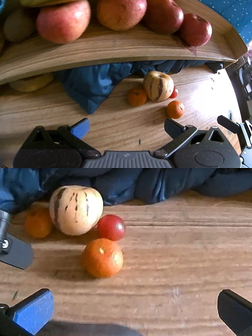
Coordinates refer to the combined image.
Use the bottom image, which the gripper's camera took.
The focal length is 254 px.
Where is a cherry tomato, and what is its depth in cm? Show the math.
Pixel: (110, 227)
Edges: (97, 223), (124, 230)
Size in pixels = √((124 - 97)² + (230 - 223)²) = 28 px
Physical size ≈ 2.5 cm
Depth = focal length · physical size / size in pixels = 254 · 2.5 / 28 = 22.7 cm
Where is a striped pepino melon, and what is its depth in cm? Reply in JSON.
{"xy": [77, 210], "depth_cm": 20.3}
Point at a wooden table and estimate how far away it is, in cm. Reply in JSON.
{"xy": [234, 254], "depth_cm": 22.6}
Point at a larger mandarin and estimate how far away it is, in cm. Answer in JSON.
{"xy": [102, 257], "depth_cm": 19.5}
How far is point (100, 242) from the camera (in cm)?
20.1
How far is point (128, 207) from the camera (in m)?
0.259
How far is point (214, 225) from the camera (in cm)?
24.7
